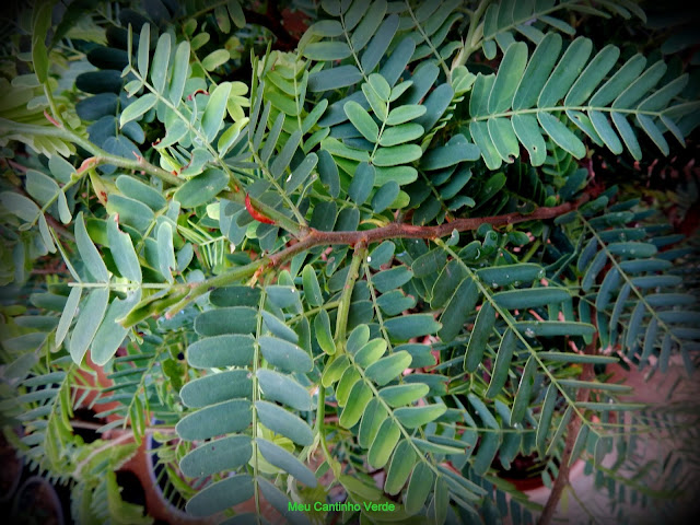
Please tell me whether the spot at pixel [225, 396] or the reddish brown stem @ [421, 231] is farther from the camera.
The reddish brown stem @ [421, 231] is deeper.
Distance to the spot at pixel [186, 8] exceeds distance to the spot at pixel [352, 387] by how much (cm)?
Approximately 3.8 centimetres.
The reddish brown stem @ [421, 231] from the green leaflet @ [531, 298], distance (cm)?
Best guess: 3.6 centimetres.
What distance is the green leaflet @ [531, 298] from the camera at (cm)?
About 14.1 centimetres.
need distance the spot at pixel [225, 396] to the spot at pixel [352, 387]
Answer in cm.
My estimate is 3.2 centimetres.
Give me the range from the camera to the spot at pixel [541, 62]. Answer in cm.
About 13.8 centimetres from the camera.
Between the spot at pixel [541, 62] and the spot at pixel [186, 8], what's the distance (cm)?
About 11.4 centimetres.
